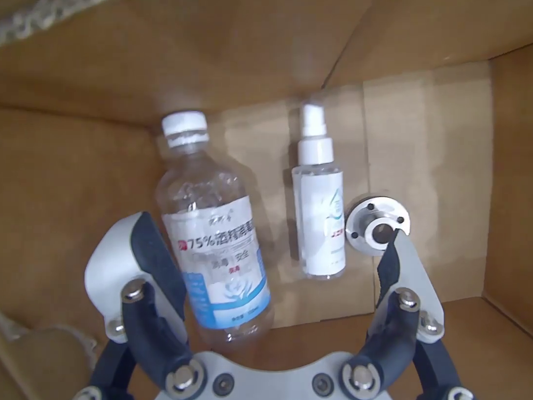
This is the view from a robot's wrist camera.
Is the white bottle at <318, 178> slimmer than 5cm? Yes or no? yes
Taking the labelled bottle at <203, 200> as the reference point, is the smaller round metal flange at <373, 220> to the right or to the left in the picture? right
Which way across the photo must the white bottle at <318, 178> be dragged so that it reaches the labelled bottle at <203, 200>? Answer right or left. left
